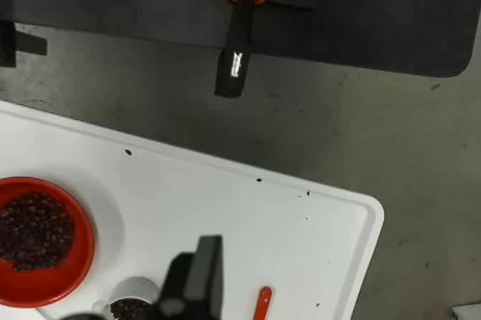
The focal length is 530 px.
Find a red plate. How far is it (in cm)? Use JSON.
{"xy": [35, 288], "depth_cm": 68.3}
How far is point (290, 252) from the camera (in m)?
0.73
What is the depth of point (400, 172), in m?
1.58
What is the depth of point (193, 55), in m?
1.42
